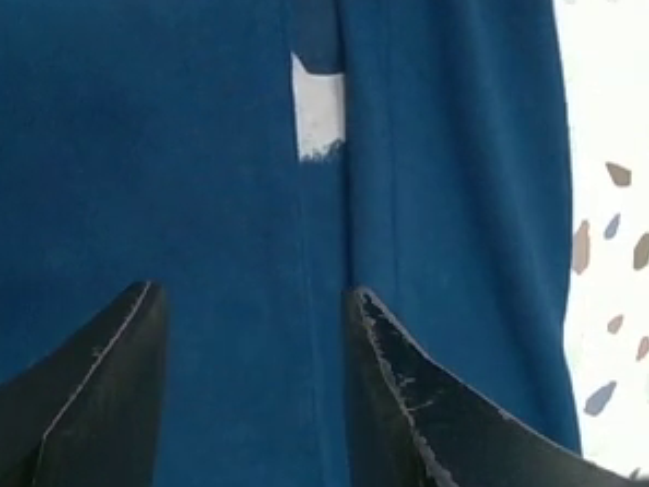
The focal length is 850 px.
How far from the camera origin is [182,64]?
0.207 meters

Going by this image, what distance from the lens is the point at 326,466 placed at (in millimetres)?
262

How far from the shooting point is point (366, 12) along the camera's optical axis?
0.232 meters

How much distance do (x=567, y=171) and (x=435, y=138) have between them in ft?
0.204

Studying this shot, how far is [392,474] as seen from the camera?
3.18 inches

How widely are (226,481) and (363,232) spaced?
80 mm

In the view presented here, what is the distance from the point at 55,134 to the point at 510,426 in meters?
0.138

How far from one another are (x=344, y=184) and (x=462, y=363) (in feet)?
0.252

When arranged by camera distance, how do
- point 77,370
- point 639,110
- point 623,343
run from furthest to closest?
point 623,343 → point 639,110 → point 77,370

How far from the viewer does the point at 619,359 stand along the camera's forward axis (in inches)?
13.66

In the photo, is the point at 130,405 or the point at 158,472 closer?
the point at 130,405

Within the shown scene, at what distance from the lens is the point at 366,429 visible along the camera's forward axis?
0.101m

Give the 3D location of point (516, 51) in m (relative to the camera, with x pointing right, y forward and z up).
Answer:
(0.061, 0.268, 0.061)

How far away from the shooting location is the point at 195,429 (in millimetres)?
234

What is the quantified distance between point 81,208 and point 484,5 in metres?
0.135

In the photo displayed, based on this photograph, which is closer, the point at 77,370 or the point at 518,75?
the point at 77,370

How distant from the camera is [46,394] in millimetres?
95

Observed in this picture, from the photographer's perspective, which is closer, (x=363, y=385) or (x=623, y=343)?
(x=363, y=385)

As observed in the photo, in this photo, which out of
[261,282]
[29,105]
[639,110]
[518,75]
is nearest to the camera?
[29,105]

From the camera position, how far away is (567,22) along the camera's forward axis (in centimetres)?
28.8

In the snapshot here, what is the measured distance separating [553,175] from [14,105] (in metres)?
0.181

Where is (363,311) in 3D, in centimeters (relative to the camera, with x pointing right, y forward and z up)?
(0.6, 13.0, -1.0)

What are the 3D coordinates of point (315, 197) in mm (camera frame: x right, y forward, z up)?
(-3, 240, 13)
